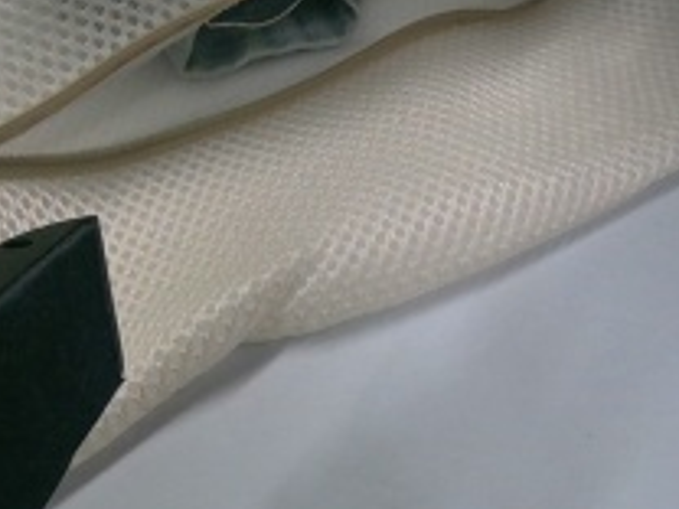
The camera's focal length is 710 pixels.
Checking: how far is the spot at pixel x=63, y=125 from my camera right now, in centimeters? 18.9 cm
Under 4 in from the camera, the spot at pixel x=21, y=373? yes
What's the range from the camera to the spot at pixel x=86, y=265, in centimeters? 8.8 cm
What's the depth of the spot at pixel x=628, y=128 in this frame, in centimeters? 18.7 cm
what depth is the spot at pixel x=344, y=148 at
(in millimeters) 187 mm
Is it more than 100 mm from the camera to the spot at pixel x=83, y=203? yes
